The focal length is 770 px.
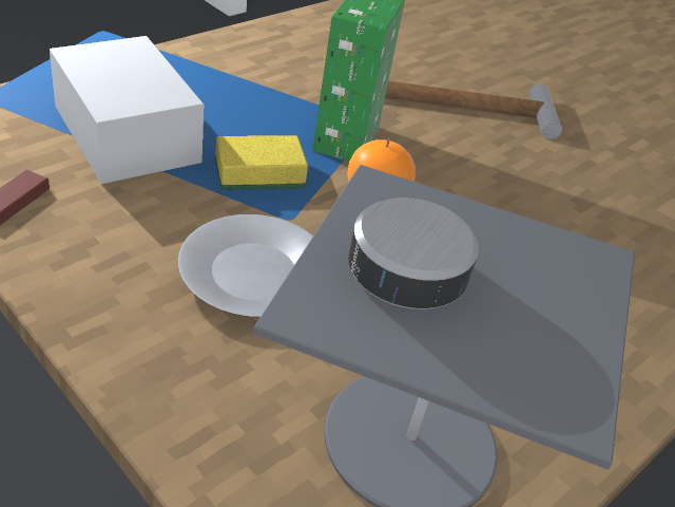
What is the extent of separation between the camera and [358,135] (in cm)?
94.9

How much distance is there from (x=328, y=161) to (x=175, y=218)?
0.730 ft

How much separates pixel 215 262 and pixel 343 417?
22.6 cm

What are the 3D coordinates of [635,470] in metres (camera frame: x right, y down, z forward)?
(0.255, 0.186, 0.678)

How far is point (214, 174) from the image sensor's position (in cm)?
91.4

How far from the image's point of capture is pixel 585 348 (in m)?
0.515

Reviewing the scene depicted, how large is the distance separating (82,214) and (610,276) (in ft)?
1.765

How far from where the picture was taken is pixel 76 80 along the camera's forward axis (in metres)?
0.876

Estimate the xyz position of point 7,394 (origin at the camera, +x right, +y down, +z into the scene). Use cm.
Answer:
(-73.4, 31.4, 169.2)

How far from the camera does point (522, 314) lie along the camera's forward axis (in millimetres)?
531

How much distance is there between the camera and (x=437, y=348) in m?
0.495

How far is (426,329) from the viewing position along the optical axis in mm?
507

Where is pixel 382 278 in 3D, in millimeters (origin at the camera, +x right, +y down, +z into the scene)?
(29, 16, 505)

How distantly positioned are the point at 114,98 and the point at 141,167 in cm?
8.2

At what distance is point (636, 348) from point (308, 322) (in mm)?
437

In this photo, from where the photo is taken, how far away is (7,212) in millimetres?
795

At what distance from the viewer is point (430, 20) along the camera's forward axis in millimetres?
1341
